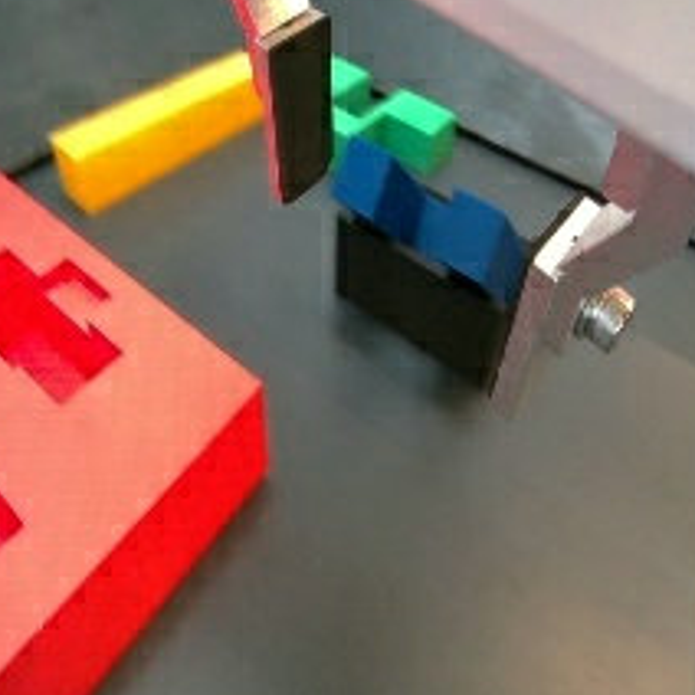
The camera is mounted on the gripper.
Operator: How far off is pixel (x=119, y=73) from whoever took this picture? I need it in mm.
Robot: It's about 497 mm away.
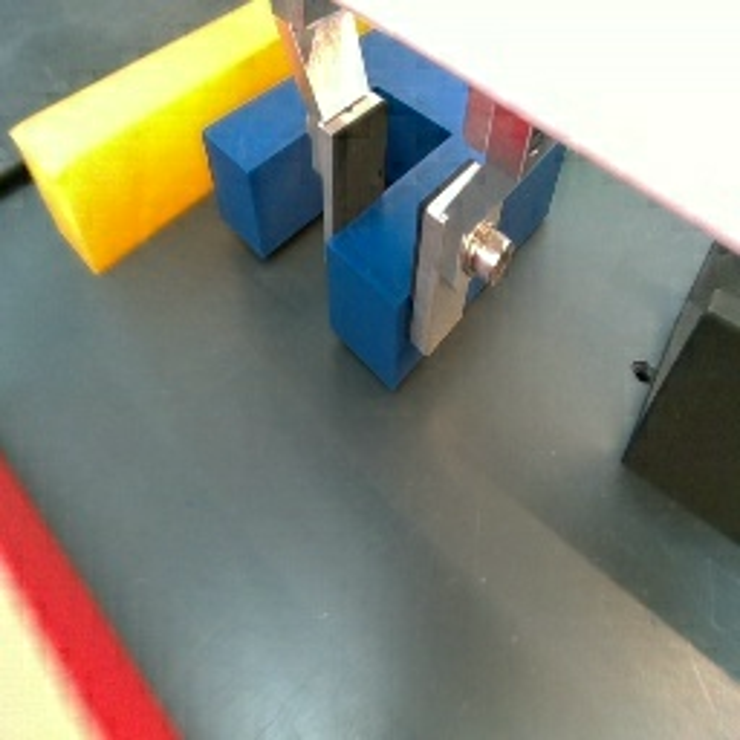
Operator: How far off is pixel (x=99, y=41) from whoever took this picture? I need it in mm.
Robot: It's about 241 mm away.
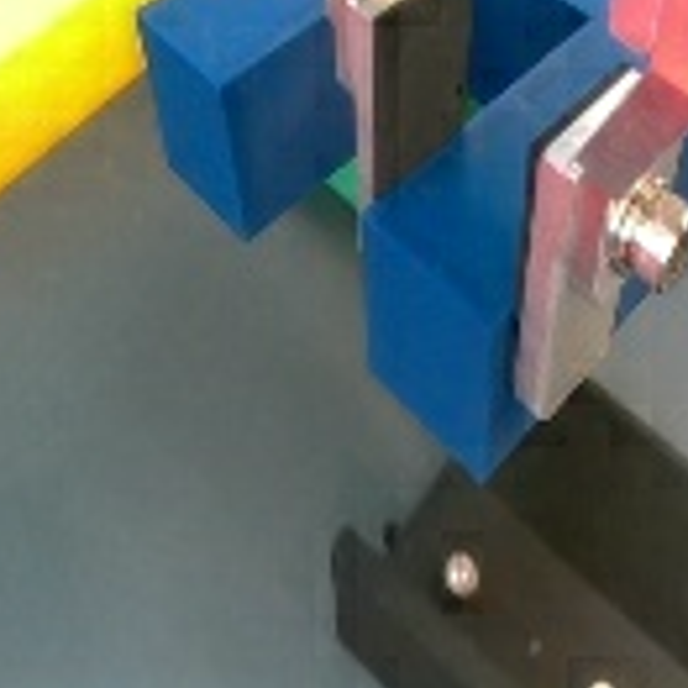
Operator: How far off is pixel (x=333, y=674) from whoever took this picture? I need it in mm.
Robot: It's about 242 mm away.
